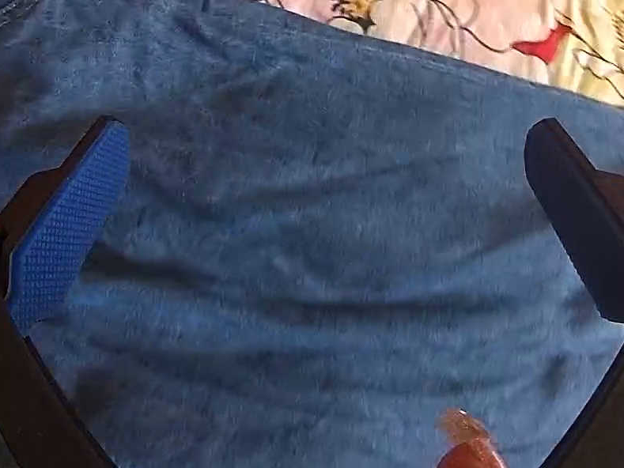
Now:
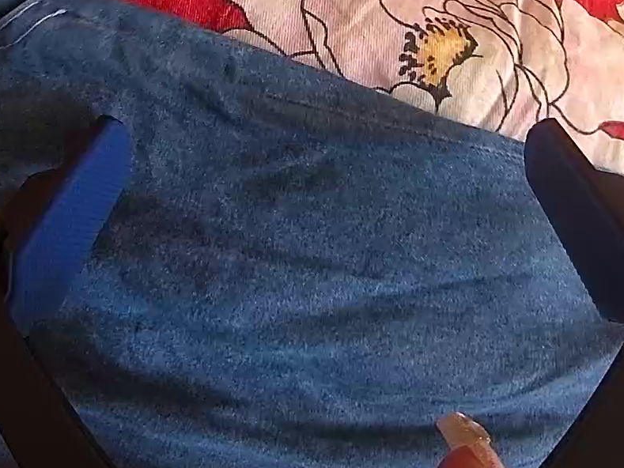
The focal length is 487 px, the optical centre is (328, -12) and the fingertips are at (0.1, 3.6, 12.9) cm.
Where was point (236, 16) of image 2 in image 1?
out of view
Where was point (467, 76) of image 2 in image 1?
[387, 8]
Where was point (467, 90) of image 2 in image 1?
[388, 18]
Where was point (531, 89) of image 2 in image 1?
[443, 17]
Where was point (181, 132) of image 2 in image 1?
[168, 60]
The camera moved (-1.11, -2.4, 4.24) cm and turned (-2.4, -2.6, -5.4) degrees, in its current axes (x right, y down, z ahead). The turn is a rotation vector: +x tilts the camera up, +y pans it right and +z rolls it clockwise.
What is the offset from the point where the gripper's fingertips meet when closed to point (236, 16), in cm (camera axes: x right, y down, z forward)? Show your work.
In image 1: out of view, so can't triangulate
Estimated depth ≈ 14.1 cm
Right of the camera = (x - centre x) × depth / focal length = (236 - 328) × 14.1 / 487 = -2.7 cm
Down from the camera = (y - centre y) × depth / focal length = (16 - (-12)) × 14.1 / 487 = 0.8 cm
From the fingertips = (right, down, depth) - fingertips = (-2.7, 0.8, 14.1) - (0.1, 3.6, 12.9) = (-2.8, -2.8, 1.2) cm
If I closed now, would that point be between the fingertips? no
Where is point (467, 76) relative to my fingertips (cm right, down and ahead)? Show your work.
In image 1: (387, 8)
Lens distortion: small
Without the rotation = (387, 8) rotated by (2.4, 2.6, 5.4) degrees = (408, -6)
Shift in y = -6 - 76 = -82 px
Pixels from centre = -6 - (-12) = 6 px
Depth = (focal length × move down - pixels from centre × move ahead) / shift = (487 × (-2.4) - 6 × 4.24) / (-82) = (-1168.8 - 25.44) / (-82) = -1194.24 / (-82) = 14.6 cm
Right of the camera ≈ 4.4 cm
Down from the camera ≈ 2.7 cm
From the fingertips = (right, down, depth) - fingertips = (4.4, 2.7, 14.6) - (0.1, 3.6, 12.9) = (4.3, -0.9, 1.7) cm
If I closed now, would that point be between the fingertips? no
